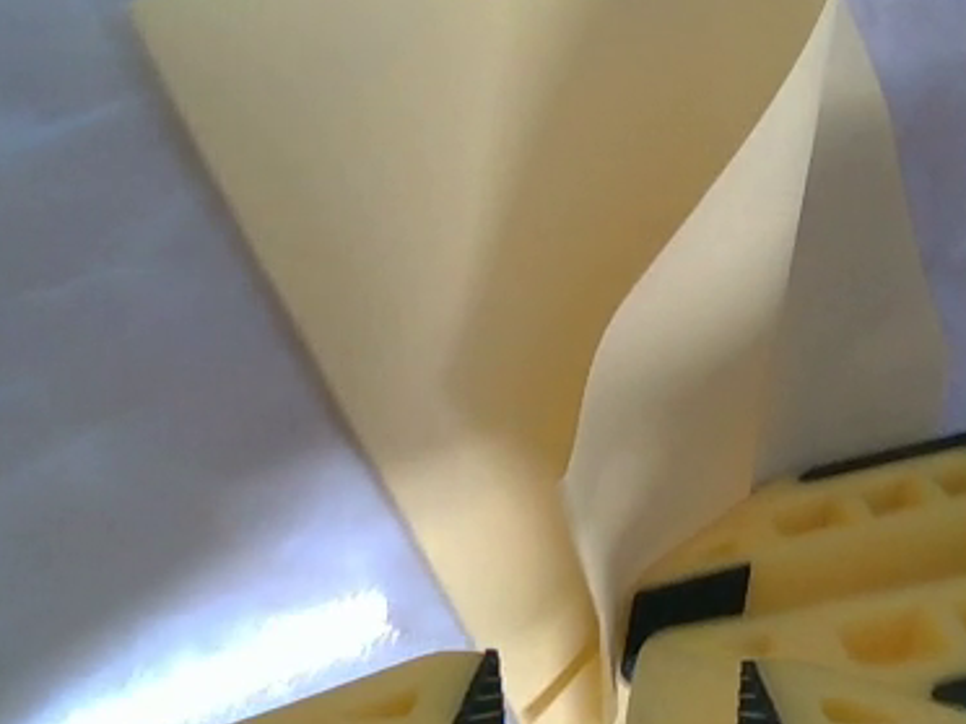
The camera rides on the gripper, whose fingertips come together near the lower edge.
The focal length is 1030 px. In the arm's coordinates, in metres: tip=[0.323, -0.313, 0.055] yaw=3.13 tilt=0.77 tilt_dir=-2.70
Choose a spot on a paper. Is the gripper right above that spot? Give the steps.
Paper: at (502, 105)
Spot straight below the gripper: (413, 583)
Gap right in the picture ≈ 0.011 m
Gap up in the picture ≈ 0.057 m
Picture right, in the arm's axes = (cos(yaw), sin(yaw)) = (cos(3.13), sin(3.13)) = (-1.000, 0.012)
Picture up, in the arm's axes = (-sin(yaw), cos(yaw)) = (-0.012, -1.000)
Move = gap right * picture right + gap up * picture up = 0.011 * (-1.000, 0.012) + 0.057 * (-0.012, -1.000) = (-0.012, -0.057) m
Target = tip + move = (0.323, -0.313) + (-0.012, -0.057) = (0.311, -0.370) m
Length of the move = sqrt((-0.012)^2 + (-0.057)^2) = 0.058 m
Lined up (within 0.02 m)? 0.058 >= 0.02, so no
